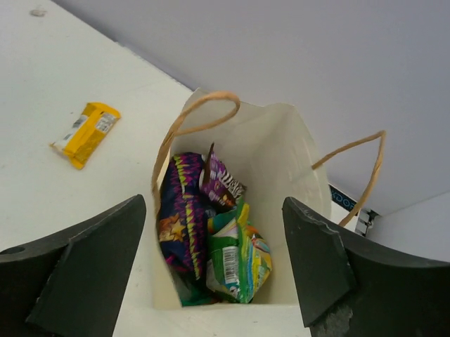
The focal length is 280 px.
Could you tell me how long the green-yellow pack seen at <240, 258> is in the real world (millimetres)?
about 116 mm
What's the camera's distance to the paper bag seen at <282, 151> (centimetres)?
about 34.0 cm
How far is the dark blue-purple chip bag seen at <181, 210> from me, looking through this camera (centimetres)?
about 31.6 cm
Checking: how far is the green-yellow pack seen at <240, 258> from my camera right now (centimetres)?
about 27.5 cm
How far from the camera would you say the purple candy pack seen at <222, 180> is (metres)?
about 0.356 m
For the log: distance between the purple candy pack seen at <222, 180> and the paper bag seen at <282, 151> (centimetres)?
about 8.4 cm
